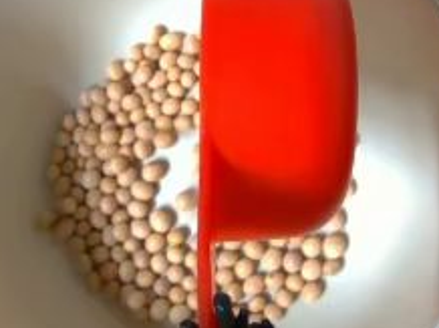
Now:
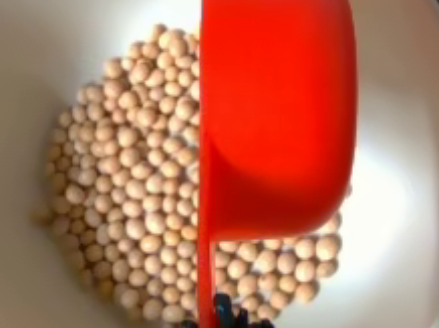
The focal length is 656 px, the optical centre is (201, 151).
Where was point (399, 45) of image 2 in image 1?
[401, 41]
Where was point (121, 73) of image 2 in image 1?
[124, 75]
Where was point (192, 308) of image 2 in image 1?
[196, 308]
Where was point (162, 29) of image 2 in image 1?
[162, 30]
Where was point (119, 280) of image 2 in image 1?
[126, 281]
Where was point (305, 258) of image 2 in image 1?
[311, 256]
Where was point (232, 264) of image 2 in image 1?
[239, 263]
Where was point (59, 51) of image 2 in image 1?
[61, 54]
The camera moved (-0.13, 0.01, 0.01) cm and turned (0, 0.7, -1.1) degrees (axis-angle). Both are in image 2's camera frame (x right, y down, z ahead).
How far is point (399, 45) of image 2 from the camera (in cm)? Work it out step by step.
Same point in image 1: (401, 41)
Lens distortion: small
Without the rotation = (401, 41) rotated by (0, -0.7, 1.1) degrees = (394, 45)
Disparity in x = 394 − 399 = -5 px, too small to triangulate
Estimated depth ≈ 18.7 cm
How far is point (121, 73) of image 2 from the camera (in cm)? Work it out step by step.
Same point in image 1: (124, 75)
Lens distortion: small
Without the rotation = (124, 75) rotated by (0, -0.7, 1.1) degrees = (117, 73)
Disparity in x = 117 − 121 = -4 px, too small to triangulate
Estimated depth ≈ 24.3 cm
